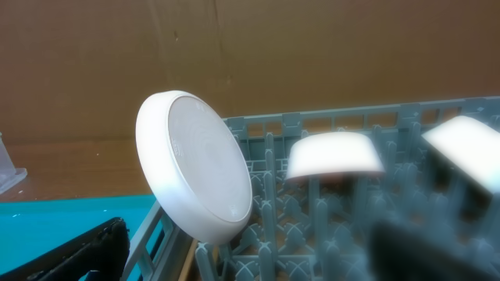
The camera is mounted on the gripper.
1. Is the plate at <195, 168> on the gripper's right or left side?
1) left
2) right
1) left
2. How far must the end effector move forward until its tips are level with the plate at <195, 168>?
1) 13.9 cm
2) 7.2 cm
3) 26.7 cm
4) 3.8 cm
1) 13.9 cm
